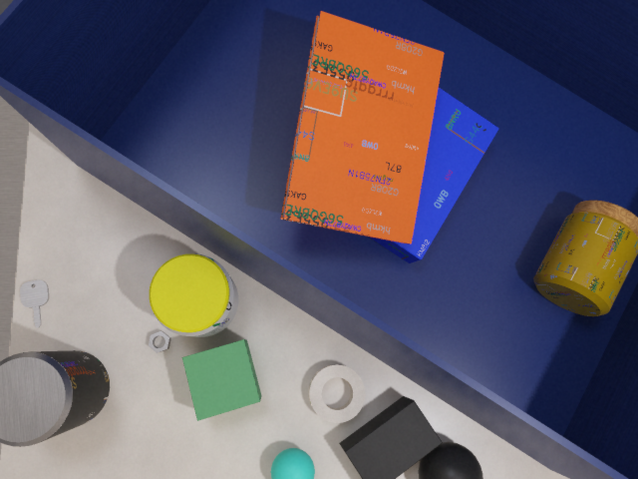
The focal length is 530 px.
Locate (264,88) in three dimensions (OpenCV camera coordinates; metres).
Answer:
(-0.062, -0.173, 0.612)

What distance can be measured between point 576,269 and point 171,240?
0.415 metres

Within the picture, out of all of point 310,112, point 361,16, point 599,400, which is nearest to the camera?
point 310,112

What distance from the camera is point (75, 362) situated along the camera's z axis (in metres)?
0.473

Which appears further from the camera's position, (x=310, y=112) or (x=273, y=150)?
(x=273, y=150)

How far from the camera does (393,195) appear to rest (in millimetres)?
528

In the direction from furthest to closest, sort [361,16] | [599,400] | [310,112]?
[361,16], [599,400], [310,112]

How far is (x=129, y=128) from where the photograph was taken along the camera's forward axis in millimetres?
590

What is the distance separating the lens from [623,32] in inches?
20.94

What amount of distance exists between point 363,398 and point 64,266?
33.9 cm

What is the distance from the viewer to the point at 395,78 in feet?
1.722

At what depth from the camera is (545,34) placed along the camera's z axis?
1.933ft

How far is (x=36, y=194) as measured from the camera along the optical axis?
0.570 m

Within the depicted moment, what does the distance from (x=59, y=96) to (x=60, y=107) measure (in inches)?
0.52

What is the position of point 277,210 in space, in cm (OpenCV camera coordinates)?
(-4.5, -3.2, 58.6)

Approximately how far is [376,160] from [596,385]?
1.093 ft

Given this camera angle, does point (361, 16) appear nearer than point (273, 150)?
No

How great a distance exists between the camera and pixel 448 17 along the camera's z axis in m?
0.649

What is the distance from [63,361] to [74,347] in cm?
9.9

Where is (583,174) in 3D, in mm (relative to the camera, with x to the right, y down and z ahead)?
(310, -76, 624)

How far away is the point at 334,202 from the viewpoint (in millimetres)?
508

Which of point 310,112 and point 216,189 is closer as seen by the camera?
point 310,112

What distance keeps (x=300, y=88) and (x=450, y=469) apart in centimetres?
43.1
